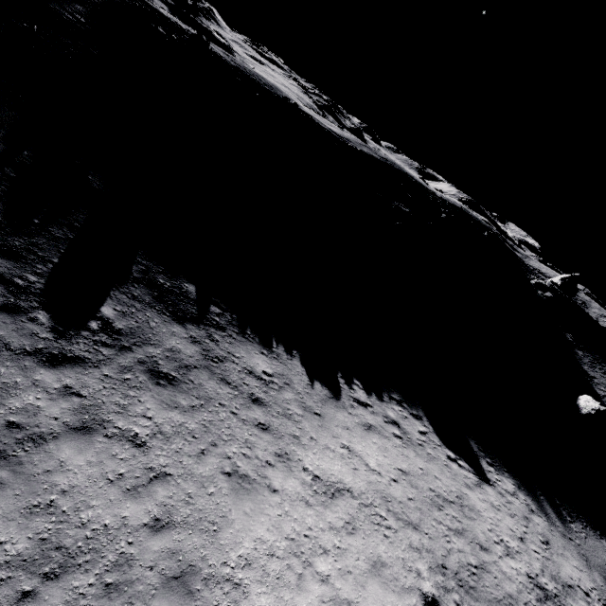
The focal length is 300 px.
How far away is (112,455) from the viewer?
757 centimetres

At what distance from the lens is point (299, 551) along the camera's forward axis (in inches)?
329

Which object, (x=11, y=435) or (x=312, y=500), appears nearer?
(x=11, y=435)

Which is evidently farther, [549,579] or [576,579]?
[576,579]

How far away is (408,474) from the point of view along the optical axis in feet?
42.0

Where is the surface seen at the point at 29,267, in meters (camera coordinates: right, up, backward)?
(-8.60, 1.12, -9.54)

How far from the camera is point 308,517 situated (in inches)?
362

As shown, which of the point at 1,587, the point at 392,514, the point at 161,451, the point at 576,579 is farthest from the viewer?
the point at 576,579

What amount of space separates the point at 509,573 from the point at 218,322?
1537 cm

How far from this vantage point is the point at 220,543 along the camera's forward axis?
7566 mm

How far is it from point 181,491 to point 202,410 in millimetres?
2385

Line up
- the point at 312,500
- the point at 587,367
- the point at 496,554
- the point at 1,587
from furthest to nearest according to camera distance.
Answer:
the point at 587,367
the point at 496,554
the point at 312,500
the point at 1,587

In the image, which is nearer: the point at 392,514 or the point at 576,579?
the point at 392,514

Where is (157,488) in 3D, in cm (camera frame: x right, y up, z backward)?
(-366, -467, -764)

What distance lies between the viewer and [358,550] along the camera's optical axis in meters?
9.23

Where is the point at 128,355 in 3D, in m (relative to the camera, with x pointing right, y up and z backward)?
(-5.56, -1.67, -9.65)

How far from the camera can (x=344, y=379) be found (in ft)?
49.6

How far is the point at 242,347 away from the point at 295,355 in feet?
9.05

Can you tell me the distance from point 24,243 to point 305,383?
1121cm

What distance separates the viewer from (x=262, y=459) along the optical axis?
32.0 ft

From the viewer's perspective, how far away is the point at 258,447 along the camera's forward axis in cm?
998

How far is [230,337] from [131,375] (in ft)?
13.5

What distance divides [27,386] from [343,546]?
9.75 metres
